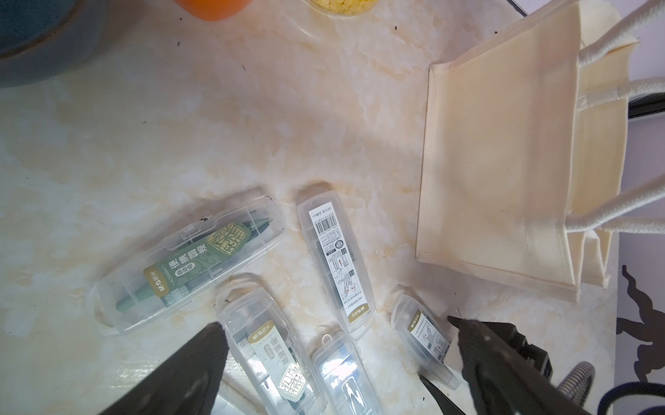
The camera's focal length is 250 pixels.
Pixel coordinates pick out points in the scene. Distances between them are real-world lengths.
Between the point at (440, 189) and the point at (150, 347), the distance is 0.312 metres.
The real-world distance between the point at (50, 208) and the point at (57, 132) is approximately 0.048 metres.
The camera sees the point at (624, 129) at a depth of 0.227 metres.
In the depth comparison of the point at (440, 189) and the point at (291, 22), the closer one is the point at (291, 22).
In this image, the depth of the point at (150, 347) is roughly 0.192 metres.
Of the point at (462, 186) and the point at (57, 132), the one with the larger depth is the point at (462, 186).
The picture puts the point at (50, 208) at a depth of 0.170 metres.
